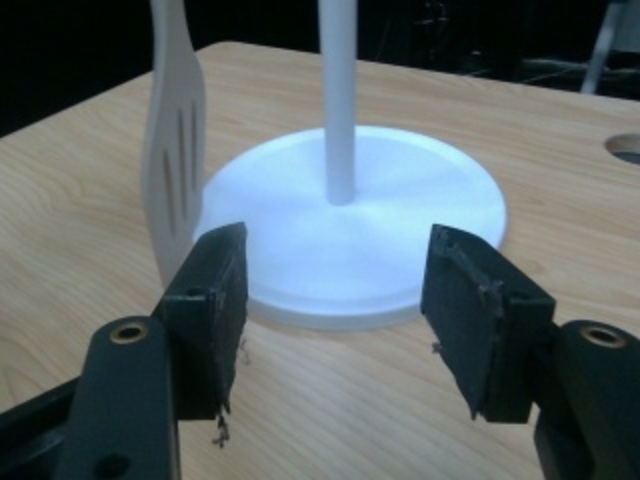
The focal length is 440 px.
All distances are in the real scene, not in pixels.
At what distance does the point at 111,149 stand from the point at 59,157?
5.2cm

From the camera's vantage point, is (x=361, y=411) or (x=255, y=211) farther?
(x=255, y=211)

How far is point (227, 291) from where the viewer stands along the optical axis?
0.081m

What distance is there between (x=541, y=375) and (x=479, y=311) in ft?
0.045

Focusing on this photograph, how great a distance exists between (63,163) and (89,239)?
0.463ft

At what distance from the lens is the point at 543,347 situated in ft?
0.246

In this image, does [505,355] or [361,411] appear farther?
[361,411]

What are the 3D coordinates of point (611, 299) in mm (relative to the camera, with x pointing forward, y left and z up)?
(237, -153, -31)

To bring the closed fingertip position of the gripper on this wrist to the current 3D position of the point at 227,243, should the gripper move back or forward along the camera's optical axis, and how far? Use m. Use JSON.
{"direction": "back", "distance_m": 0.021}

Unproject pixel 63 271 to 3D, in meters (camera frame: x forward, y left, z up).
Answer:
(0.286, 0.176, -0.021)

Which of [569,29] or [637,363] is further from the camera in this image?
[569,29]

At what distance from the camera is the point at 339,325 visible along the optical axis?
231 mm

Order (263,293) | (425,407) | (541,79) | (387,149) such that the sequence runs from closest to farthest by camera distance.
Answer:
(425,407)
(263,293)
(387,149)
(541,79)

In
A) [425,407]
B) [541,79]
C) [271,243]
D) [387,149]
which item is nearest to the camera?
[425,407]

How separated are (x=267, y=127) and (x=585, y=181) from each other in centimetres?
26.9

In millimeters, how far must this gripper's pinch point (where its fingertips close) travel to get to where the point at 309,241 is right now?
163

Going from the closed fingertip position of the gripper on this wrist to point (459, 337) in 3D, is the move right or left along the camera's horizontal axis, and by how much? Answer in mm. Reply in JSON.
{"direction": "right", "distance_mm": 25}

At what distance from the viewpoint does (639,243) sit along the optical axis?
267 millimetres

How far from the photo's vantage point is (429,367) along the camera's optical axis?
0.700 ft

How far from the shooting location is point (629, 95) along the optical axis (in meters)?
1.614

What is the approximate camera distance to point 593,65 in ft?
4.737

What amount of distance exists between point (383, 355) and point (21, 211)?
0.317m

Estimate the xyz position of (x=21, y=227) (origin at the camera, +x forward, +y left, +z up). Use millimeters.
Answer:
(329, 237, 10)

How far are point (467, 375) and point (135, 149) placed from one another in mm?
404

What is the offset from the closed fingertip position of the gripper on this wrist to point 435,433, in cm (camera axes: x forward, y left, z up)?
(7.7, -4.7, -7.7)

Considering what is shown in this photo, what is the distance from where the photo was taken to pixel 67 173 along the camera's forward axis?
38.6cm

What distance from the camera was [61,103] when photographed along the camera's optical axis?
633mm
